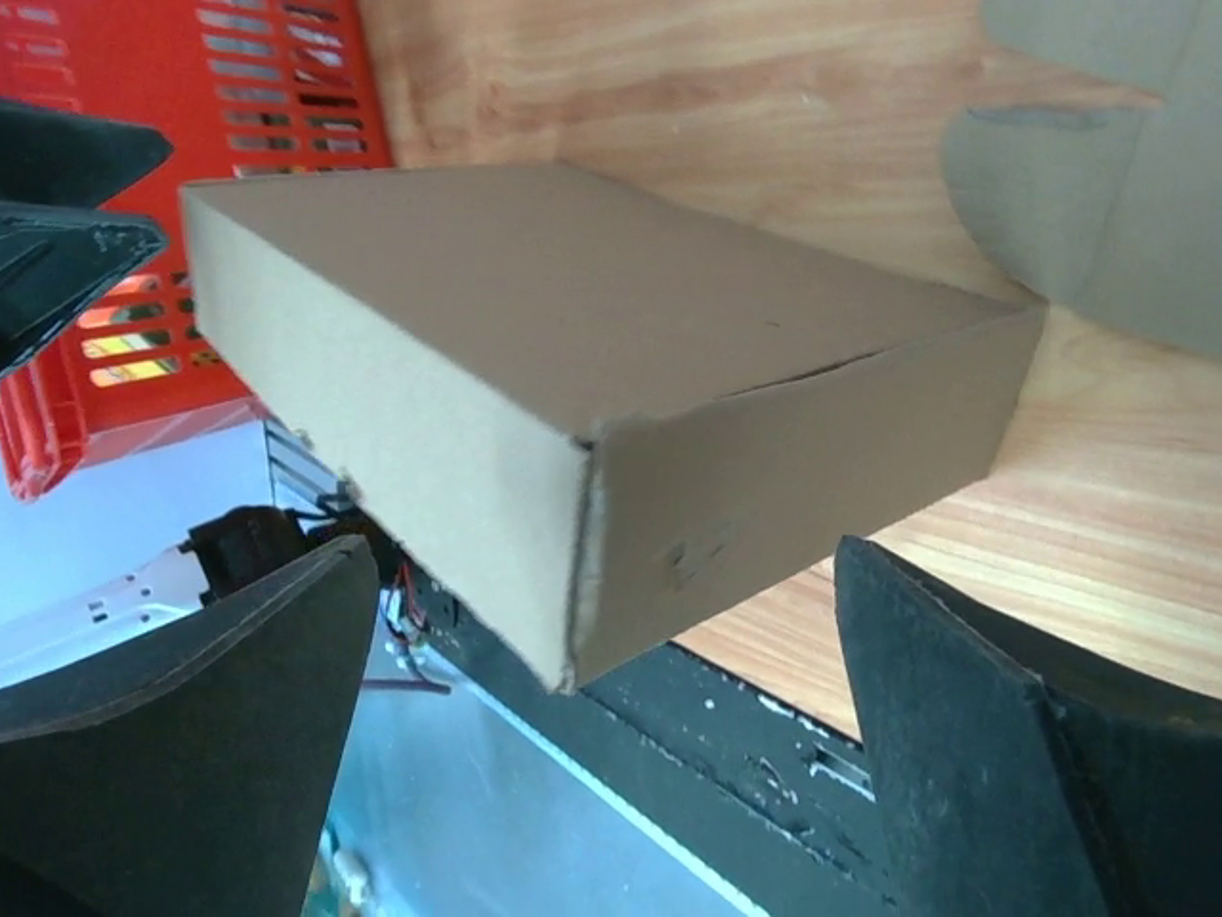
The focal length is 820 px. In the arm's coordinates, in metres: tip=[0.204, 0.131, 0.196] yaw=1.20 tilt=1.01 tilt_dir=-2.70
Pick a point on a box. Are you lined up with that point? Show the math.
Box: pixel (627, 396)
Going straight down, the gripper lands at: (674, 520)
Error right in the picture: about -0.011 m
Error up in the picture: about 0.024 m
Picture right, in the arm's axes = (cos(yaw), sin(yaw)) = (cos(1.20), sin(1.20)) = (0.362, 0.932)
Picture up, in the arm's axes = (-sin(yaw), cos(yaw)) = (-0.932, 0.362)
Move = error right * picture right + error up * picture up = -0.011 * (0.362, 0.932) + 0.024 * (-0.932, 0.362) = (-0.026, -0.002) m
Target = tip + move = (0.204, 0.131) + (-0.026, -0.002) = (0.178, 0.129) m
Length of the move = sqrt((-0.026)^2 + (-0.002)^2) = 0.026 m
Lined up (within 0.02 m)? 0.026 >= 0.02, so no
